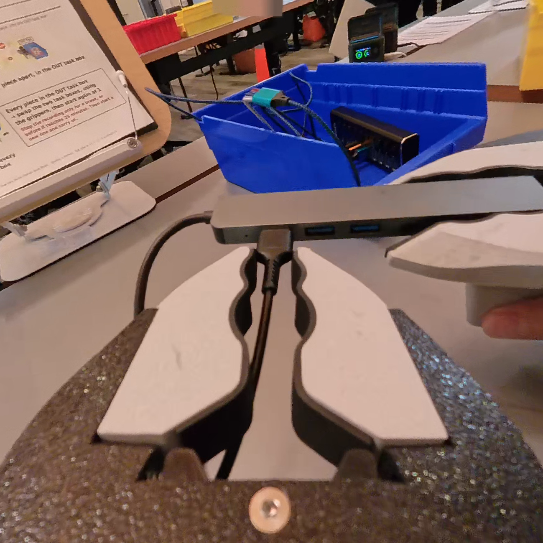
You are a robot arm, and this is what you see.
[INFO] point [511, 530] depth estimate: 4.9 centimetres.
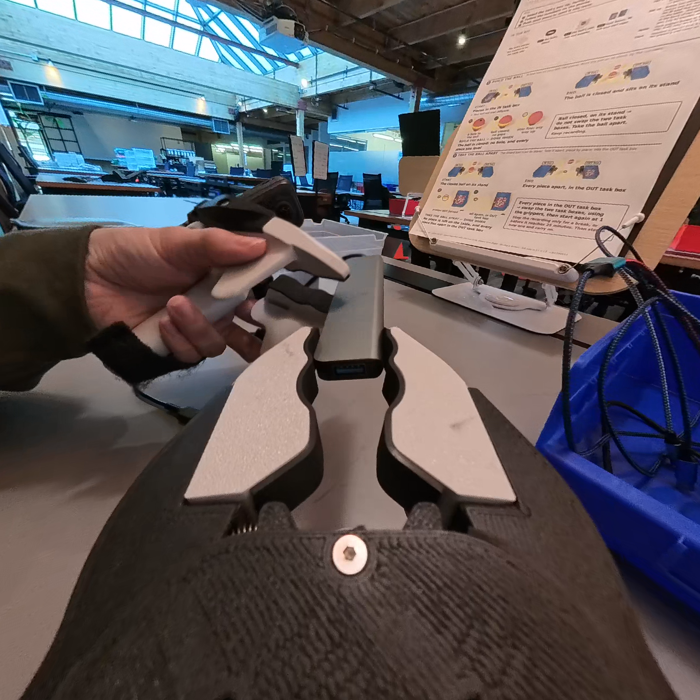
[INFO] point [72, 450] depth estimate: 20.7 centimetres.
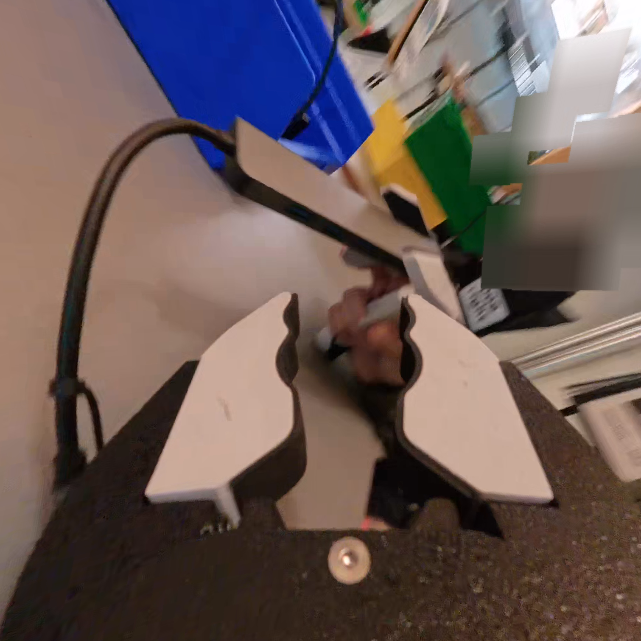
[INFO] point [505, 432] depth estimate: 6.8 centimetres.
